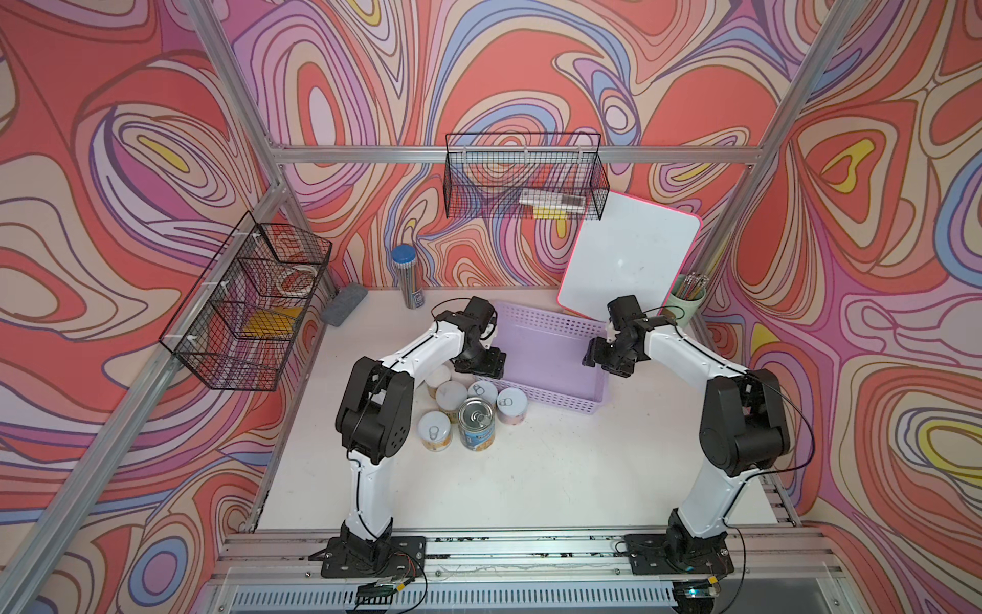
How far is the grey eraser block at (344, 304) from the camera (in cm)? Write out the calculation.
Endpoints: (325, 322), (362, 286)
True size ~ 15.8 cm
Apparent size = sqrt((362 - 325)**2 + (322 - 286)**2) = 52 px
Focal length ~ 370 px
Distance from the camera = focal length * true size / apparent size = 370 * 15.8 / 52 = 112.4 cm
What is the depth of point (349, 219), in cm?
106.7
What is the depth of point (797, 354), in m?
0.828
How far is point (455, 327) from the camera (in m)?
0.689
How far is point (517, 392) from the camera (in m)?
0.927
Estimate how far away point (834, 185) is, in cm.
73.5
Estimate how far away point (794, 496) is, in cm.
85.5
